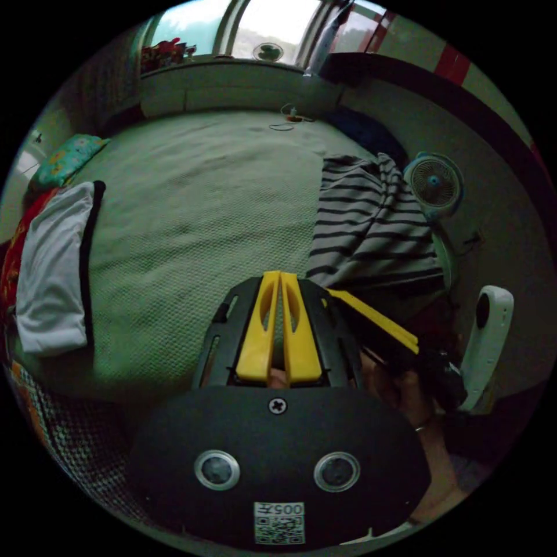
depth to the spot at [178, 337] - 23.3 cm
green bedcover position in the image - [197, 197]
